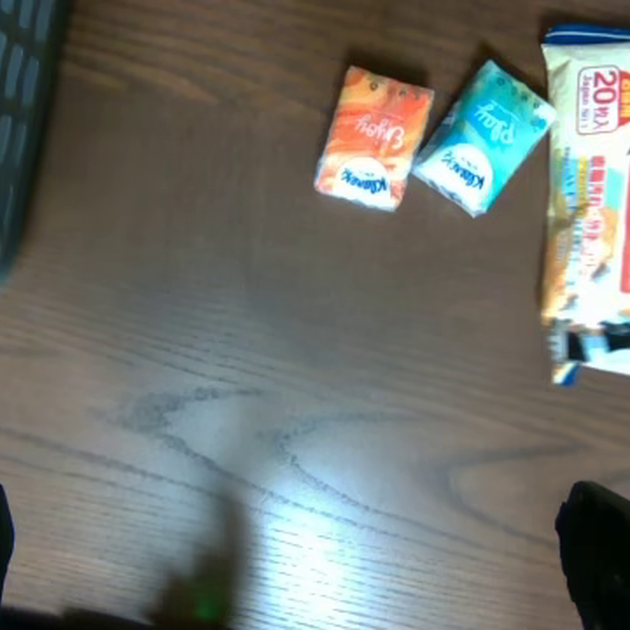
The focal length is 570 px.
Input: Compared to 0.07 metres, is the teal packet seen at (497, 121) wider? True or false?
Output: false
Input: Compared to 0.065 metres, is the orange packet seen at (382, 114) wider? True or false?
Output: false
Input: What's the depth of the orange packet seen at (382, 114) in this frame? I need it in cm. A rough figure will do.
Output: 33 centimetres
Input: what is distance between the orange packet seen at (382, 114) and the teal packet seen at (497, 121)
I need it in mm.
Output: 66 millimetres
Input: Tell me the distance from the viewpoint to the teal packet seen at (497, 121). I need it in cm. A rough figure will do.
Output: 32 centimetres
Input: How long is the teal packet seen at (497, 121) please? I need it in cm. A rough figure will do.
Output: 8 centimetres
